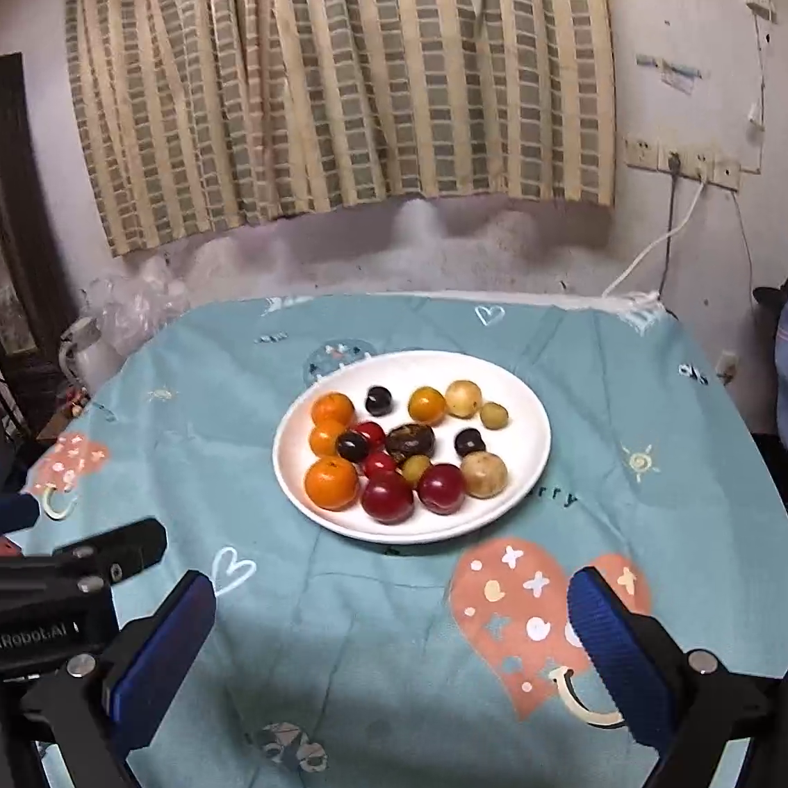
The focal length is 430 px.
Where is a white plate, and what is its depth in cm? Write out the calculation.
Pixel: (521, 445)
Edges: (273, 463), (550, 432)
Apparent size = sqrt((550 - 273)^2 + (463 - 432)^2) = 279 px
True size ≈ 25.1 cm
Distance = focal length * true size / apparent size = 430 * 25.1 / 279 = 38.7 cm
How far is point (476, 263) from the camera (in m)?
1.039
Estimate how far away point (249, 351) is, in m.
0.581
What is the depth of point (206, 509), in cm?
38.5
